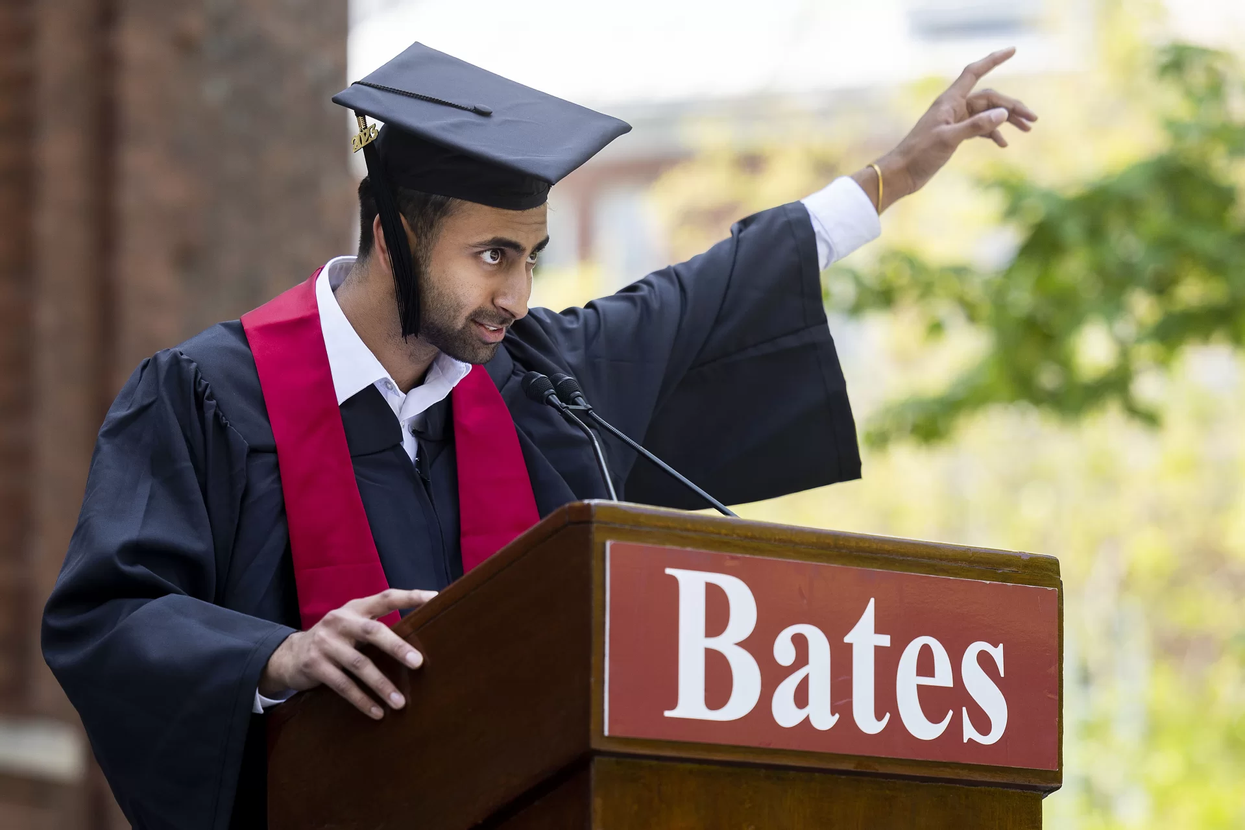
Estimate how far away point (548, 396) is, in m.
4.94
